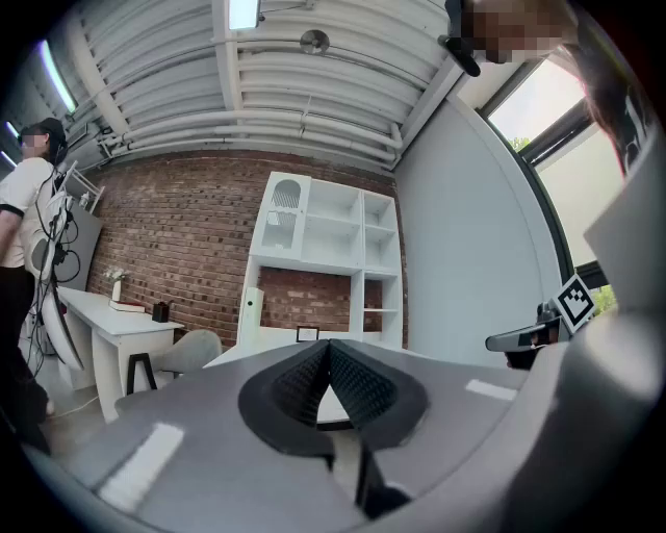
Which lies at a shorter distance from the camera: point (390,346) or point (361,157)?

Of point (390,346) and point (361,157), nearest the camera position is point (390,346).

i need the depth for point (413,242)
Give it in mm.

The picture puts point (413,242) at a depth of 1438 millimeters.

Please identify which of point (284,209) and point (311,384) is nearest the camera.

In the comparison between point (284,209) and point (311,384), the closer to the camera is point (311,384).

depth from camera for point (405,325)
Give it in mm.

From where the picture was taken, point (405,325) is about 1311 millimeters away.

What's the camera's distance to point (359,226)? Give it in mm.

The picture puts point (359,226) at a depth of 1109 millimeters.

